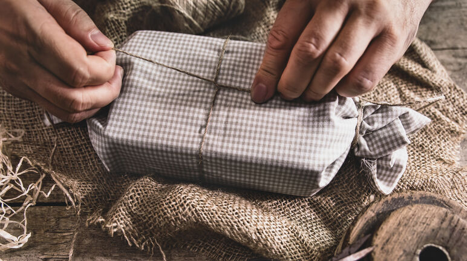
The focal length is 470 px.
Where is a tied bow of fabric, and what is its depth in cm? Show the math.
Location: (385, 142)
Endpoints: (378, 190), (389, 106)
Size in pixels = sqrt((389 - 378)^2 + (190 - 106)^2) = 85 px
Actual size ≈ 6.4 cm
Distance from the camera = focal length * actual size / size in pixels = 470 * 6.4 / 85 = 35.4 cm
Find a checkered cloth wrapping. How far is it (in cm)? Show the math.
Location: (238, 123)
Endpoints: (114, 101), (404, 154)
Size in pixels = sqrt((404 - 114)^2 + (154 - 101)^2) = 295 px
Actual size ≈ 21.7 cm
Distance from the camera = focal length * actual size / size in pixels = 470 * 21.7 / 295 = 34.6 cm
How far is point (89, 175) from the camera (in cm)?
37.7
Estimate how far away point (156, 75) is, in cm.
35.8
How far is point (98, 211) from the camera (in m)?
0.36
